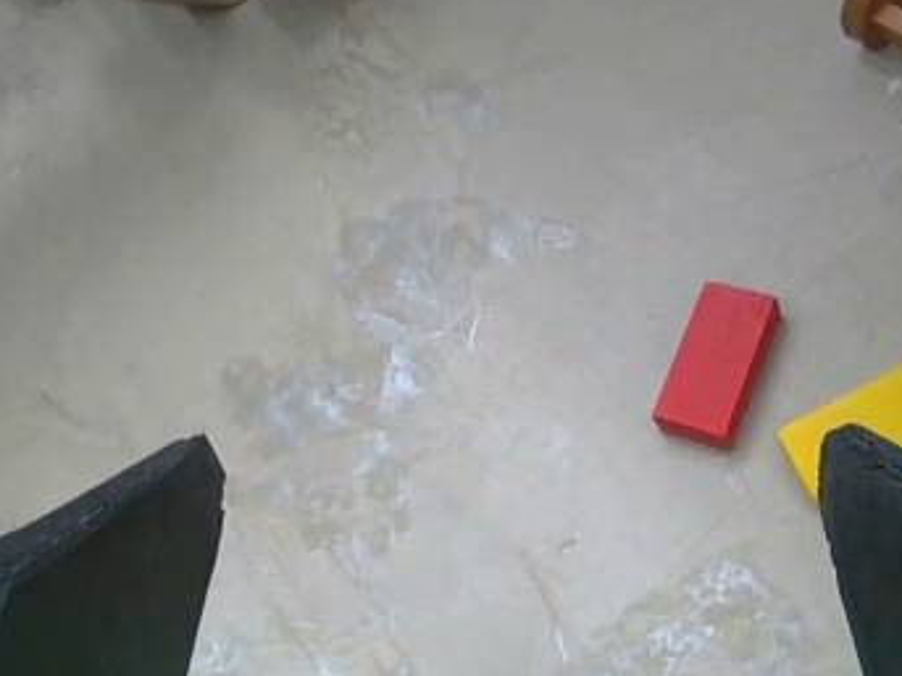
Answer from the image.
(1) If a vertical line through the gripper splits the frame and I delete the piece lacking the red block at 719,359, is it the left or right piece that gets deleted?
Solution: Left.
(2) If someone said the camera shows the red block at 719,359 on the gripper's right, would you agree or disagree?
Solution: Agree.
